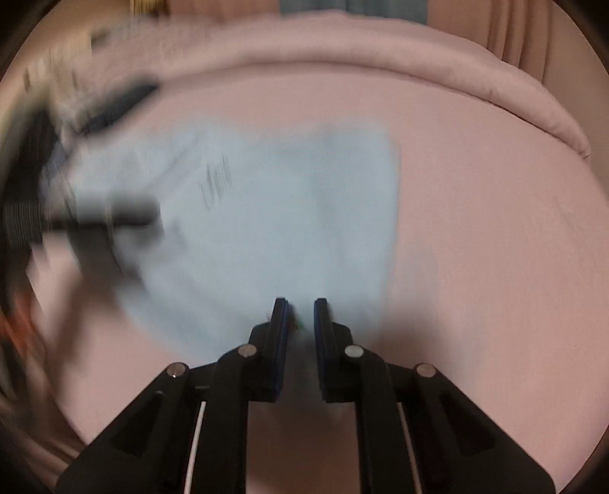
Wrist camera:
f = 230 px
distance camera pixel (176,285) About 13.8 centimetres from the camera.
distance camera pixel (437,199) About 15.7 centimetres from the camera.
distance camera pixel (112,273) About 14.6 centimetres from the camera.
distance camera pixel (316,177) About 17.7 centimetres from the camera.
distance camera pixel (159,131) About 27.8 centimetres from the camera.
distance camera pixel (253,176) About 18.4 centimetres from the camera.
